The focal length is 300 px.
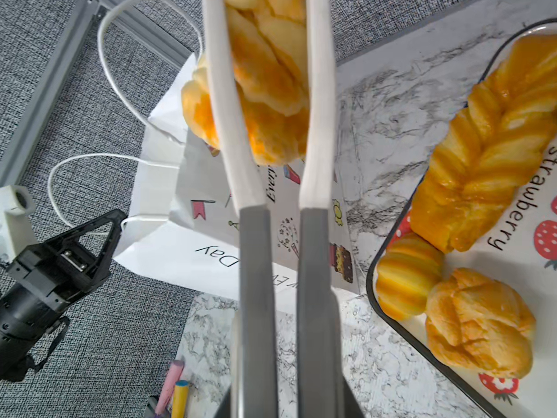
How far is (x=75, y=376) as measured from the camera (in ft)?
2.053

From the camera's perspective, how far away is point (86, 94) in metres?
0.662

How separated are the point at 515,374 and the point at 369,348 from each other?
0.522 feet

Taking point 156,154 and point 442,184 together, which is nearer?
point 442,184

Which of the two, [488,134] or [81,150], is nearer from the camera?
[488,134]

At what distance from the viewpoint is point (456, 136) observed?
0.323 meters

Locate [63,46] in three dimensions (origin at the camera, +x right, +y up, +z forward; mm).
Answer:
(-414, 294, 616)

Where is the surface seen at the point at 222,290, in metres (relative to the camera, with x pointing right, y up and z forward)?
(-0.063, -0.088, 0.348)

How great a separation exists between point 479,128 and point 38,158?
73.6 cm

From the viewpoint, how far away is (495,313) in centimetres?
23.7

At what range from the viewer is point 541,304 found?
252mm

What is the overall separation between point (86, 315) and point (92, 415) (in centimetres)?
19.8

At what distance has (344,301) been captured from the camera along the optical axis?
0.408 m

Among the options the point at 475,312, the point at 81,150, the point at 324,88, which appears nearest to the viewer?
the point at 324,88

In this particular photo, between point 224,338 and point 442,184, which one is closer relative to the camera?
point 442,184

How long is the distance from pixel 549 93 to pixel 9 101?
81.2 centimetres

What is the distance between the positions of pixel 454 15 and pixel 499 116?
21.8 cm

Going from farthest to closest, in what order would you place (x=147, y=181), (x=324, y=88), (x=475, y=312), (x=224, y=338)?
(x=224, y=338) > (x=147, y=181) > (x=475, y=312) > (x=324, y=88)

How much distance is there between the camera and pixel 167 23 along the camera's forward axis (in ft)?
2.327

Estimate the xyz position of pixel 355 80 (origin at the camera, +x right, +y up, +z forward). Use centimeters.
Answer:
(14.1, 21.9, 54.8)

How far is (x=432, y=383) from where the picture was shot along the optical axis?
0.976 ft

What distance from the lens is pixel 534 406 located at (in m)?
0.234

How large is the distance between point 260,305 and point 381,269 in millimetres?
289
